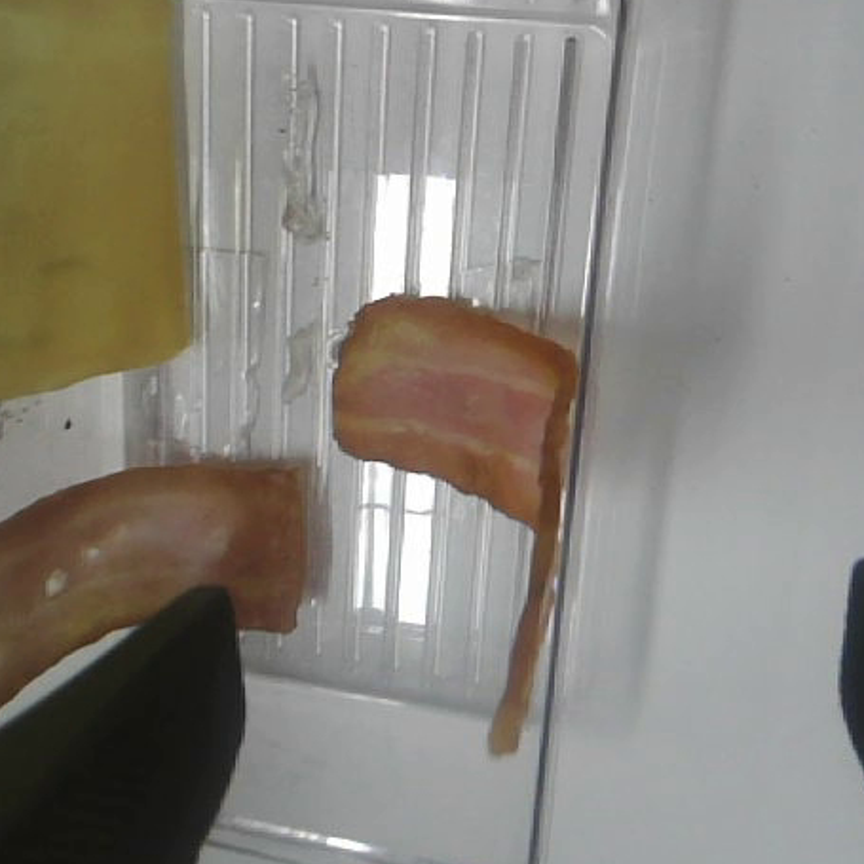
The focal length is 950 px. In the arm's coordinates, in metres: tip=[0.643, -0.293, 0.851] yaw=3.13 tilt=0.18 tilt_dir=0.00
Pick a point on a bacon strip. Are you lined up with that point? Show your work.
Bacon strip: pixel (103, 551)
Where the gripper would land: (598, 361)
Error right in the picture ≈ -0.117 m
Error up in the picture ≈ -0.048 m
Picture right, in the arm's axes = (cos(yaw), sin(yaw)) = (cos(3.13), sin(3.13)) = (-1.000, 0.012)
Picture up, in the arm's axes = (-sin(yaw), cos(yaw)) = (-0.012, -1.000)
Move = error right × picture right + error up × picture up = -0.117 × (-1.000, 0.012) + (-0.048) × (-0.012, -1.000) = (0.118, 0.047) m
Target = tip + move = (0.643, -0.293) + (0.118, 0.047) = (0.761, -0.246) m
Distance to move = √(0.118² + 0.047²) = 0.127 m
Lined up (within 0.02 m)? 0.127 ≥ 0.02, so no
